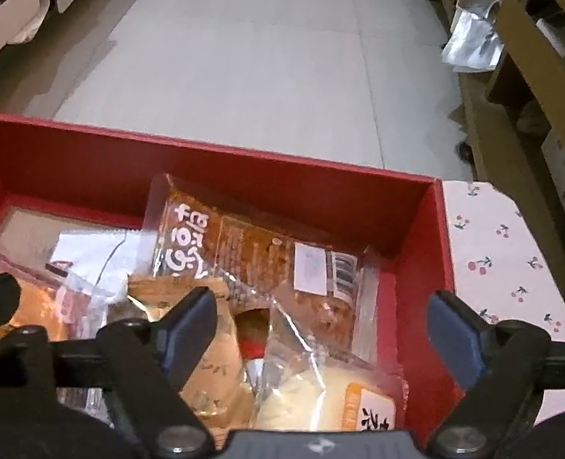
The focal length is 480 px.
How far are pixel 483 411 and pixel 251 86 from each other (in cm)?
90.1

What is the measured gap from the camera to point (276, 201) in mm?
266

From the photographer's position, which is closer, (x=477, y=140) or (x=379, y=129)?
(x=477, y=140)

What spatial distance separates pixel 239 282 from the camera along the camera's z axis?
23.0cm

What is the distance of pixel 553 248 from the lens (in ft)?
1.724

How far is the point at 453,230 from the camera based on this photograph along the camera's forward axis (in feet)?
1.044

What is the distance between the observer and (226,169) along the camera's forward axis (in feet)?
0.834

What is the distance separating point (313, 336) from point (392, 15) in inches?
48.02

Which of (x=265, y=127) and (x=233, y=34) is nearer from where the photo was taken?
(x=265, y=127)

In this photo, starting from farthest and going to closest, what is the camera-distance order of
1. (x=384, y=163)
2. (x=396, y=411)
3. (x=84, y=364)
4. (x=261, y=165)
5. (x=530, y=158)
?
1. (x=384, y=163)
2. (x=530, y=158)
3. (x=261, y=165)
4. (x=396, y=411)
5. (x=84, y=364)

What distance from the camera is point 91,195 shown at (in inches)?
11.20

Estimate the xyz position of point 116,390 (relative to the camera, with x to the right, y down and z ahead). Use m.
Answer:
(-0.027, 0.026, 0.072)

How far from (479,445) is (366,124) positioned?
33.27 inches

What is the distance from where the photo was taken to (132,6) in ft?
3.600

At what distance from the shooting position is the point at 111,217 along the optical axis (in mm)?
292

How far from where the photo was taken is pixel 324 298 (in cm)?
24.9

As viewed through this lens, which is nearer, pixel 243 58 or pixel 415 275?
pixel 415 275

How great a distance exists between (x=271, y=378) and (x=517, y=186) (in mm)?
532

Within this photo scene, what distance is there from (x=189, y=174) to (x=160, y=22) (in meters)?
0.952

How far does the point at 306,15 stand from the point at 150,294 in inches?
43.73

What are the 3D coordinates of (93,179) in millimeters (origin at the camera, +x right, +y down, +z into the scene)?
(-115, -29, 274)

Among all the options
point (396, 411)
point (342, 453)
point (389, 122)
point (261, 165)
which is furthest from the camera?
point (389, 122)

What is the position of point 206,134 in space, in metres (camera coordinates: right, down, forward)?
(-0.131, -0.161, 0.804)
